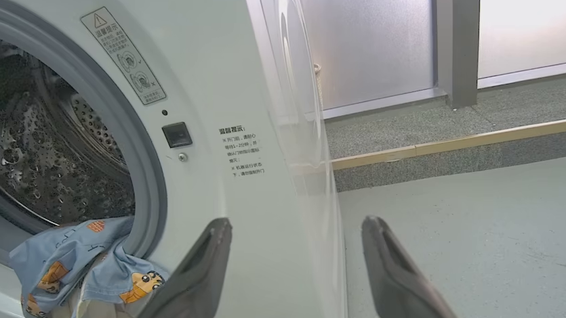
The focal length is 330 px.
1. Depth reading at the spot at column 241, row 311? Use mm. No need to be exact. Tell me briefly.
About 389 mm.
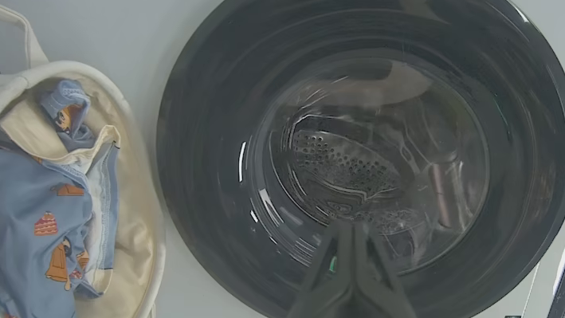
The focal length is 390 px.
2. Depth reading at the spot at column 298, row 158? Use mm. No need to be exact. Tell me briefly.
About 535 mm.
